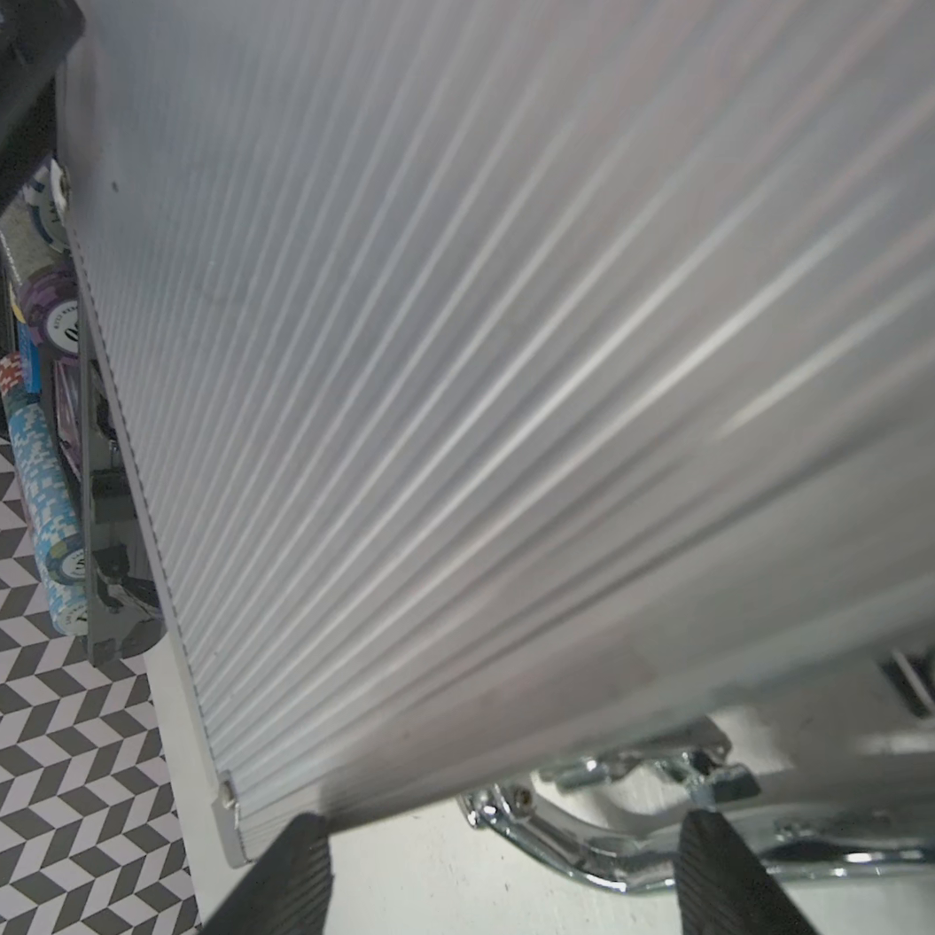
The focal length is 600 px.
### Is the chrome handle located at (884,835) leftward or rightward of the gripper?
Right

